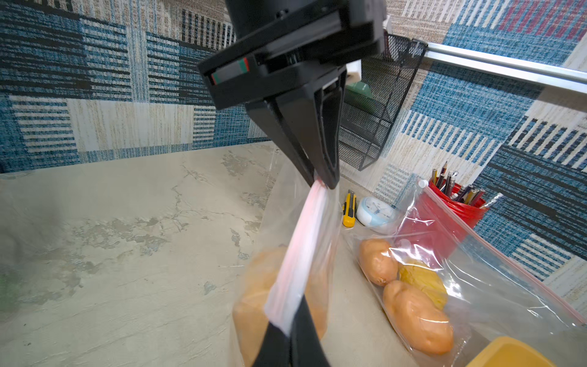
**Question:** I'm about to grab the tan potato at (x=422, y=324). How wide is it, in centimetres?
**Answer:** 5.9

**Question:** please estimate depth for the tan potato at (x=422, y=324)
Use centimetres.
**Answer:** 26.1

